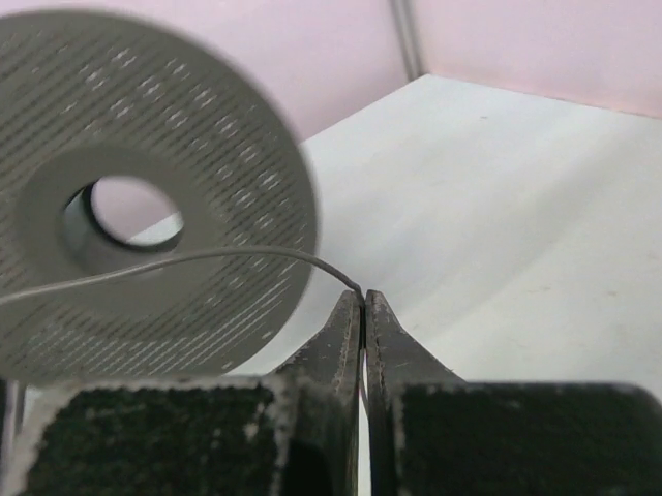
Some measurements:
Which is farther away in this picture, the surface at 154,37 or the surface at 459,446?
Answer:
the surface at 154,37
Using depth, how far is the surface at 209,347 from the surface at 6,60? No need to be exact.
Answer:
6 in
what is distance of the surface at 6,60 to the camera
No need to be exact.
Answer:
8 in
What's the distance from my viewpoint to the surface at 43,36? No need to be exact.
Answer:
8 in
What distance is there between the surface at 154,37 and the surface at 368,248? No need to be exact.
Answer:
12 in
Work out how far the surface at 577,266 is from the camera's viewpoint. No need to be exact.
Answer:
14 in
